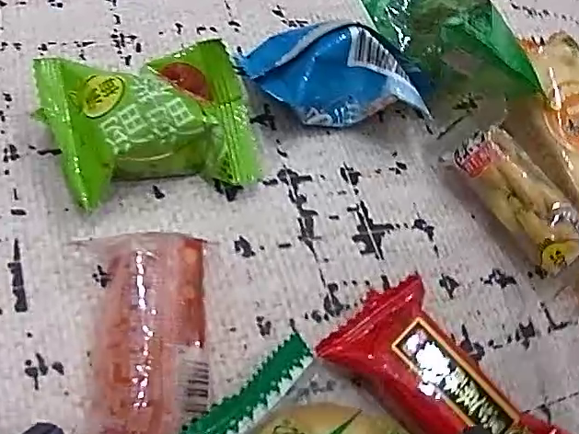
From the camera's angle, does the red bar at (443,378) head right if it's pushed away from the pink roll at (144,341)?
[a] yes
[b] no
[a]
Suppose the frame gets spun around a half turn. Would the pink roll at (144,341) then be to the right or left of the dark green wrapper at (443,38)?
[a] right
[b] left
[a]
Which side of the blue wrapper at (332,74), right or left, should a spoon go if it must sit between the blue wrapper at (332,74) and the green cake pack at (144,125) in the picture?
[a] left
[b] right
[a]
Which way does the red bar at (443,378) slide in the picture if it's pulled toward the green cake pack at (144,125), right or left?
[a] right
[b] left
[b]
If the picture were reflected across its vertical centre line, is the dark green wrapper at (443,38) then to the right or left of the blue wrapper at (332,74)?
[a] left
[b] right
[a]
